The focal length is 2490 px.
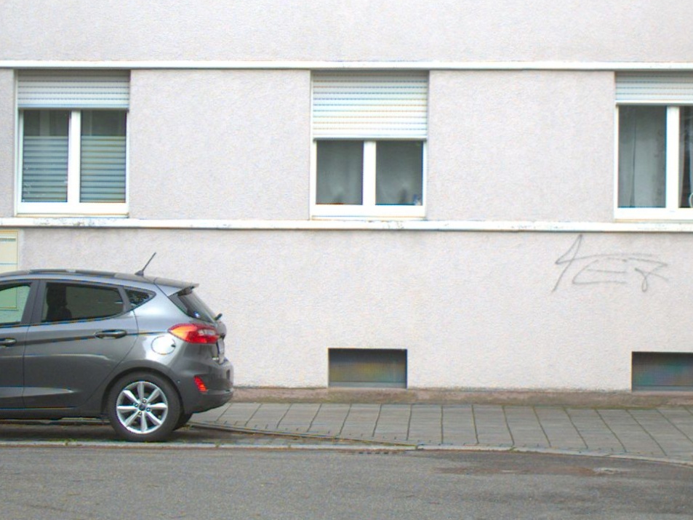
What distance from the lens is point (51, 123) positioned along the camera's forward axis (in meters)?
25.9

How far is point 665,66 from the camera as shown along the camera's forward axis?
81.9 ft

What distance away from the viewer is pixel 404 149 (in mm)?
25442

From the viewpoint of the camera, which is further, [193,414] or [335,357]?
[335,357]

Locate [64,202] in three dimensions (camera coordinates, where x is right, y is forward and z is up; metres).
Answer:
(-2.89, 25.45, 0.58)

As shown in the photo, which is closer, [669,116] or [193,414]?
[193,414]

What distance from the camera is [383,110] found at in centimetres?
2529

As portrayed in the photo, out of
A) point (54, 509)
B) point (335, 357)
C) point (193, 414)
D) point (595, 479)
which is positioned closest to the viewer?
point (54, 509)

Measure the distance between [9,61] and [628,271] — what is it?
21.6ft

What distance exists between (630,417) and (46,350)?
5.78 m

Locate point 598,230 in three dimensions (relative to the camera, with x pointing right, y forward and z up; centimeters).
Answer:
(251, 2501, 29)

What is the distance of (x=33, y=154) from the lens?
25335 mm

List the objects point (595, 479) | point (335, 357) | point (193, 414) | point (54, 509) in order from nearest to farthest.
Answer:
point (54, 509)
point (595, 479)
point (193, 414)
point (335, 357)

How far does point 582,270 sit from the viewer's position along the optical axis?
25.1 metres

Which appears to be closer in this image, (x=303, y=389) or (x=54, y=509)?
(x=54, y=509)

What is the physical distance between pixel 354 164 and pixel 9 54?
3695 millimetres

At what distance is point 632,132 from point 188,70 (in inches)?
177

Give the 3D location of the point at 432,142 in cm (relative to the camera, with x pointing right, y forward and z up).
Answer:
(87, 2538, 119)

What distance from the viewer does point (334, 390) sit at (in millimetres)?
25112

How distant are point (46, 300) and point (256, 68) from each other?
190 inches

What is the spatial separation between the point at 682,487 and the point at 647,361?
782 centimetres

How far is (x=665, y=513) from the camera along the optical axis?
15.4m

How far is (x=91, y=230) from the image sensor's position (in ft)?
82.8
